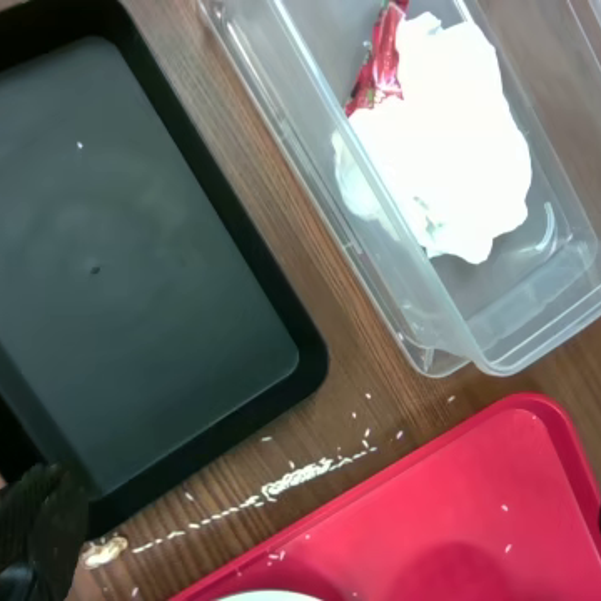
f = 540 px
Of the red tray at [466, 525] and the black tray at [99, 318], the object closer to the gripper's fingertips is the black tray.
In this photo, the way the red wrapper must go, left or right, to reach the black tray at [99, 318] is left.
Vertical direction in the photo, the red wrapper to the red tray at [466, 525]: down.
